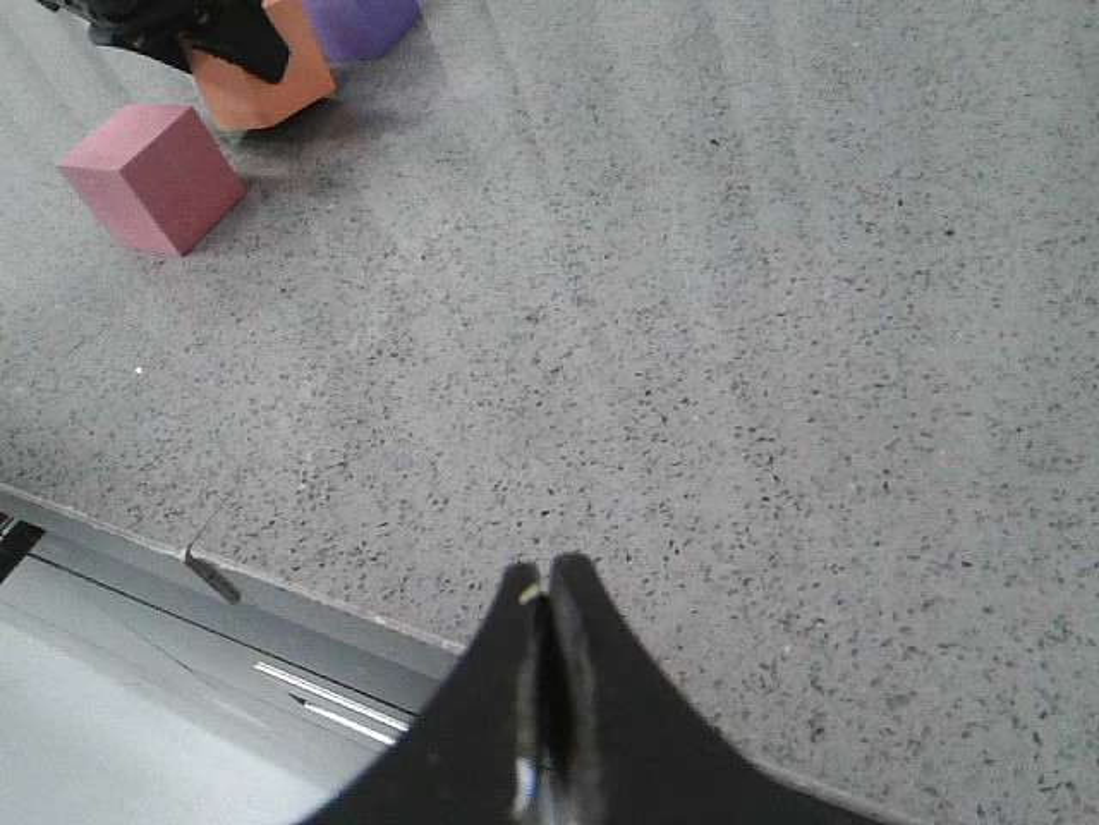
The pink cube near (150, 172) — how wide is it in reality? Close to 8.1 centimetres.
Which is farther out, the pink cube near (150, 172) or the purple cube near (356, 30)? The purple cube is deeper.
